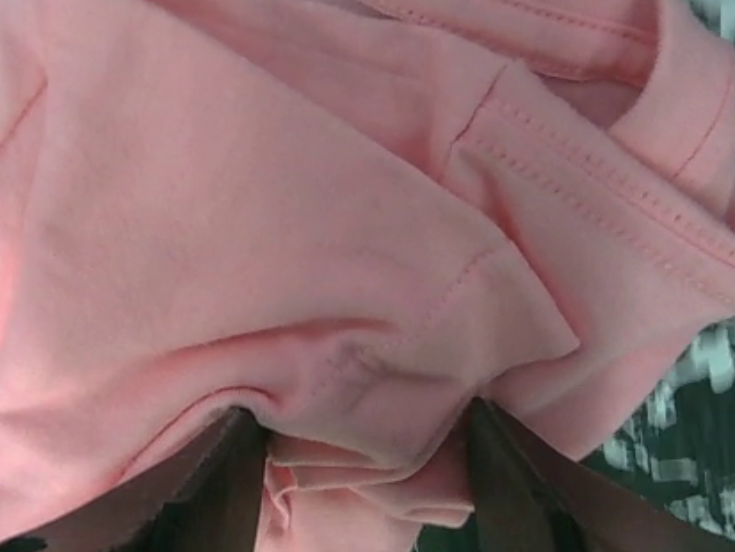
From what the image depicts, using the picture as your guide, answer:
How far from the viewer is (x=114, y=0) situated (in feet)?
0.411

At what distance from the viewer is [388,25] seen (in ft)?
0.408

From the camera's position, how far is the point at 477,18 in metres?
0.124

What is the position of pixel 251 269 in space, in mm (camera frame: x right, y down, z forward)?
(-22, -1, 132)

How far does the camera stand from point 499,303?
0.418 feet

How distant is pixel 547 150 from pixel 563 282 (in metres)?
0.024

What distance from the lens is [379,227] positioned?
5.05 inches

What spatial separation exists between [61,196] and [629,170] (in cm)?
10.5

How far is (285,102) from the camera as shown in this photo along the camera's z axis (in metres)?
0.126

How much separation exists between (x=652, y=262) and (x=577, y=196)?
0.018 metres

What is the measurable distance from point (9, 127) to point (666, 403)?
0.483ft

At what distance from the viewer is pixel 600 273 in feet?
0.416

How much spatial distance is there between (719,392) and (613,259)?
0.048 meters

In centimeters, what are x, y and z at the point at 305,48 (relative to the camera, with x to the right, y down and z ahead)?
(-1.1, -4.0, 12.7)

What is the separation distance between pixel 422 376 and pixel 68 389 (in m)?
0.073

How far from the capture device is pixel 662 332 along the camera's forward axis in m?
0.130

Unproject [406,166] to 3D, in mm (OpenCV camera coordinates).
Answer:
(7, -19, 125)

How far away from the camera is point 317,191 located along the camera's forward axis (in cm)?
12.9
